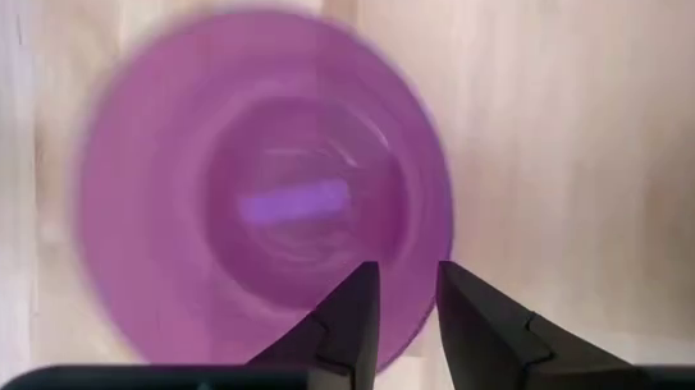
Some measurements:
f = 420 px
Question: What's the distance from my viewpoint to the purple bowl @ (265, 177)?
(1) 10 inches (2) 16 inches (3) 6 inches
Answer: 3

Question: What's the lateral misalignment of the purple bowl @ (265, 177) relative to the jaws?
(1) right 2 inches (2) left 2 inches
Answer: 2

